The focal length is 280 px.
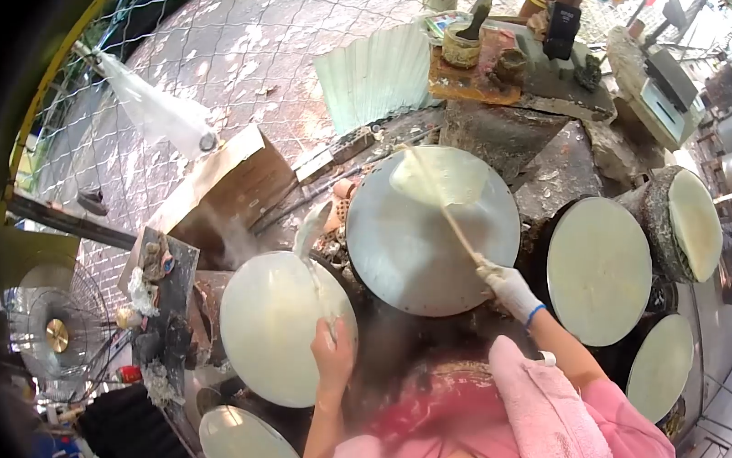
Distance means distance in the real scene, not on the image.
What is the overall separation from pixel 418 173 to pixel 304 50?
1918 mm

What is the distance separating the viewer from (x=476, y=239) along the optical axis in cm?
58.2

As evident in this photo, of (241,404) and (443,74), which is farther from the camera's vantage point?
(241,404)

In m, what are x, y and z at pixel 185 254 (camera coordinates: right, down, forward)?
(-0.541, 0.057, 0.709)

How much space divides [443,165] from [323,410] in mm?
557

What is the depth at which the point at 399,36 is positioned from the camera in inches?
27.02

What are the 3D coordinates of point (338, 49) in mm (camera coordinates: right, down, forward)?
(-93, -478, 638)

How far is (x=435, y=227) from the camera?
0.60 metres

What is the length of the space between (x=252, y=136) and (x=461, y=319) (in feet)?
4.14

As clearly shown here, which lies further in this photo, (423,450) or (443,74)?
(443,74)

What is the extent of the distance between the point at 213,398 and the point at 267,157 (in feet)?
3.93

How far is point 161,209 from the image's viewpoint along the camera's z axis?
43.58 inches

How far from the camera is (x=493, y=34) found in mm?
549

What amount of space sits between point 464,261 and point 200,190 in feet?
3.62

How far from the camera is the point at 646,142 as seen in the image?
3.219ft

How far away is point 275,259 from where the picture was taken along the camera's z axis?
64.8 centimetres

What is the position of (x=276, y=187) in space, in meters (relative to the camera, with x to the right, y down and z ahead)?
(-0.497, -0.231, 1.483)

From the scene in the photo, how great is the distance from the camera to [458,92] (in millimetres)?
533

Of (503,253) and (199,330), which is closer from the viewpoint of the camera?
(503,253)

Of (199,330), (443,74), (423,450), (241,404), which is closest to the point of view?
(423,450)

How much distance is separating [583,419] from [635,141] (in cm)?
185.1

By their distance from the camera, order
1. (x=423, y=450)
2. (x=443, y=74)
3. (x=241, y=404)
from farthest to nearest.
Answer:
(x=241, y=404) → (x=443, y=74) → (x=423, y=450)

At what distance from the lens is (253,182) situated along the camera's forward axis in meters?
1.41
